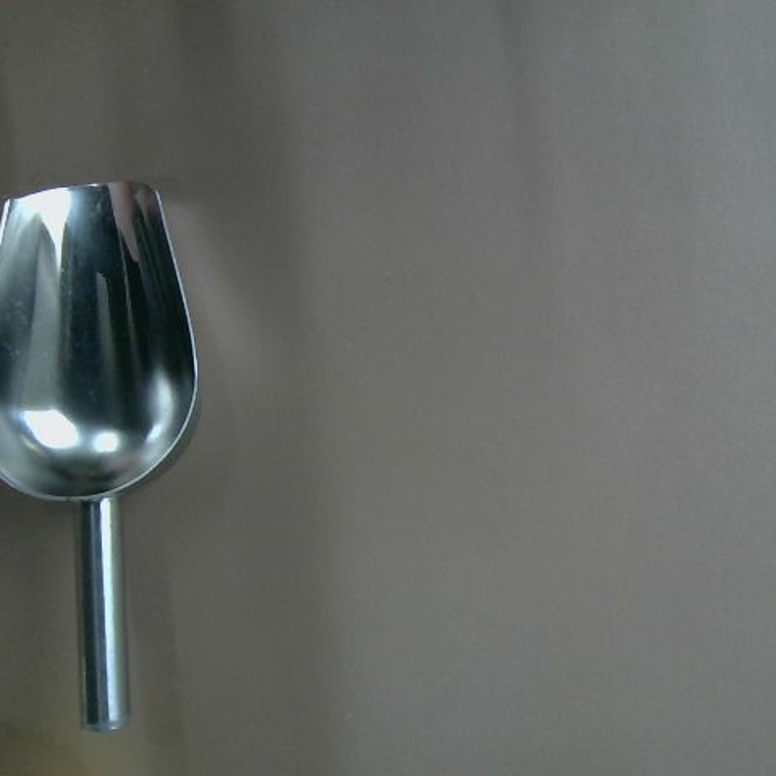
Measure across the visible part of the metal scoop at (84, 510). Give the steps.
Physical span ≈ 23.4 cm
Edge pixels: (84, 186), (84, 720)
Span in the image = 720 - 186 = 534 px
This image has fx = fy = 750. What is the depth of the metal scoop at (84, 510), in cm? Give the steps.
Distance from the camera = focal length * physical span / span in the image = 750 * 23.4 / 534 = 32.9 cm
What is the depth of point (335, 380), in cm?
36.0
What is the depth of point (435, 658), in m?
0.364
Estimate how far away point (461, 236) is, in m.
0.360
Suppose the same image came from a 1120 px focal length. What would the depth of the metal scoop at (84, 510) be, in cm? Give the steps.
Distance from the camera = focal length * physical span / span in the image = 1120 * 23.4 / 534 = 49.1 cm
